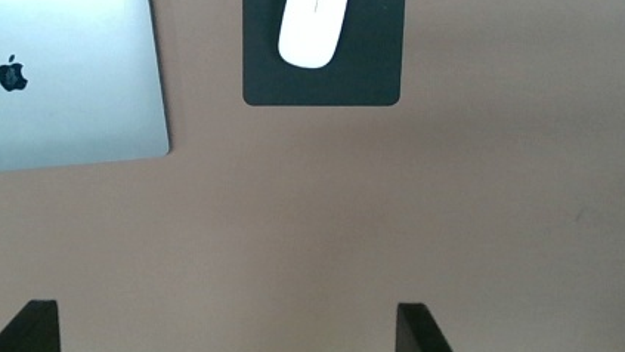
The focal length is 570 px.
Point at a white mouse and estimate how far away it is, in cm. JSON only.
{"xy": [315, 5], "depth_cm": 55.4}
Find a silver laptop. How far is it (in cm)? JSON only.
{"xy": [14, 65], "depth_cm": 58.3}
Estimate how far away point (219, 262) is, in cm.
64.9
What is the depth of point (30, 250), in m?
0.643
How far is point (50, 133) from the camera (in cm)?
60.3
